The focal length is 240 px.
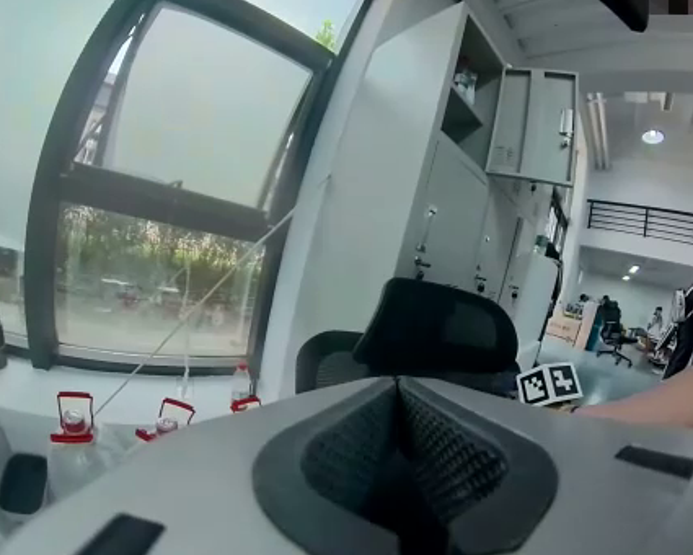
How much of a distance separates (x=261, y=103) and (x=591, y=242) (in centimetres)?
715.9

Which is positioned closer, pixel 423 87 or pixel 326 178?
pixel 423 87

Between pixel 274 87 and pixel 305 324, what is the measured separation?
1.062 m

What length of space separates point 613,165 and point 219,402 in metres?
8.275

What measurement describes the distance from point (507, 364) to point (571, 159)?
614mm

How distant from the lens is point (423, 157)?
477 millimetres

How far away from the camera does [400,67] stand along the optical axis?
0.592 m

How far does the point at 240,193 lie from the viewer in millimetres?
1091

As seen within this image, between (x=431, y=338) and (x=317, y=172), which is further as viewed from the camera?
(x=317, y=172)

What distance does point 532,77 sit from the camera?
1.704 ft

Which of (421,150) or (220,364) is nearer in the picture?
(421,150)

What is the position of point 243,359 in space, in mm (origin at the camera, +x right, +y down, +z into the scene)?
(-512, 405, 1200)

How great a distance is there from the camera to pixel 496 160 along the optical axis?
611 millimetres

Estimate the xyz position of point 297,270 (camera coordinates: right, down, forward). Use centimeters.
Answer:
(-18.2, -2.6, 92.8)

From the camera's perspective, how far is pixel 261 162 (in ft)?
3.574

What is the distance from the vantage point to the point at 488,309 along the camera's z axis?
19.28 inches

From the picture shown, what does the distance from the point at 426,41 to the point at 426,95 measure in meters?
0.245

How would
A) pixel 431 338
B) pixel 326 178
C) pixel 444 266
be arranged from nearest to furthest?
pixel 431 338
pixel 444 266
pixel 326 178

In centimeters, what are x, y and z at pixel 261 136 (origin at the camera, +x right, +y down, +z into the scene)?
(-41.3, -63.8, 104.4)

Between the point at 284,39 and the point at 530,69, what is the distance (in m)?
1.032

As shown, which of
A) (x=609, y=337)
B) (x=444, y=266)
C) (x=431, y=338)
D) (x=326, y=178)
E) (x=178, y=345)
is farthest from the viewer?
(x=609, y=337)

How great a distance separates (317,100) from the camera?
1.000 m

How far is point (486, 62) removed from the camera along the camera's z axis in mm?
581
